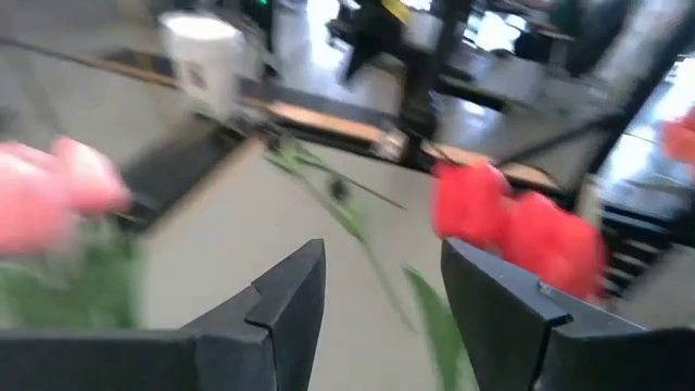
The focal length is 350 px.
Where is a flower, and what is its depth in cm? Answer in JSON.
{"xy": [100, 193], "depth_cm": 21.2}
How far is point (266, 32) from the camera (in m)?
3.165
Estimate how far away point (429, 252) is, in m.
0.606
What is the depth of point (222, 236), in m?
0.567
